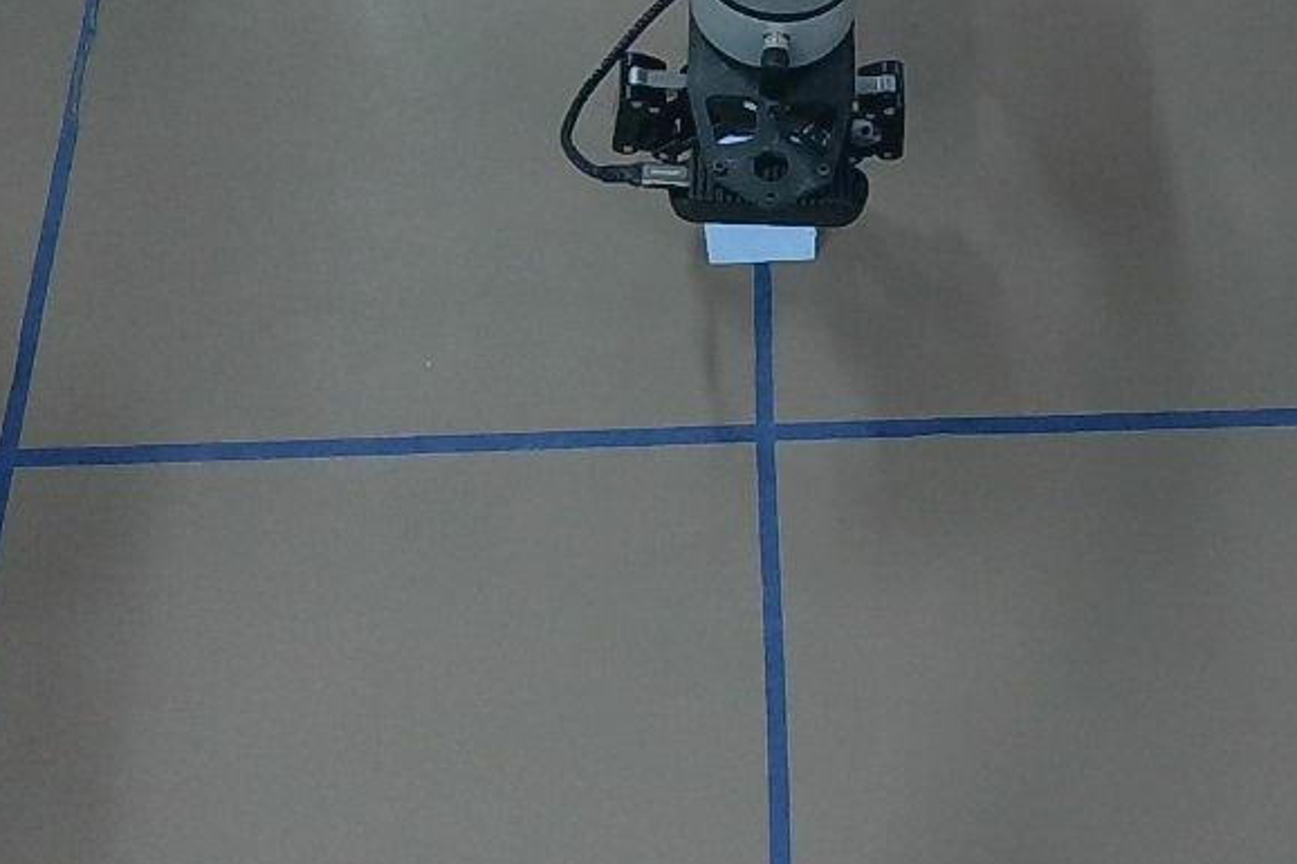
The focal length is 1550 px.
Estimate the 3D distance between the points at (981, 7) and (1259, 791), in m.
0.47
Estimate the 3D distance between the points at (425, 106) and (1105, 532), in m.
0.46
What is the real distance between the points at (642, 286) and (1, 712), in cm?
37.7
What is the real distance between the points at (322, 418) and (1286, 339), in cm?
53.0
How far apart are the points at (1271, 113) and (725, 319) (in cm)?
35.0
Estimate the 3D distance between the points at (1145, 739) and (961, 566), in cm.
12.5
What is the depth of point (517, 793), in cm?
75.3
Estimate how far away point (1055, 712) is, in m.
0.78
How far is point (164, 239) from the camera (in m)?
0.86
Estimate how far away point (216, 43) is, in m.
0.92
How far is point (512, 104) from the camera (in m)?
0.91
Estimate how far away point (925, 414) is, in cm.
84.3
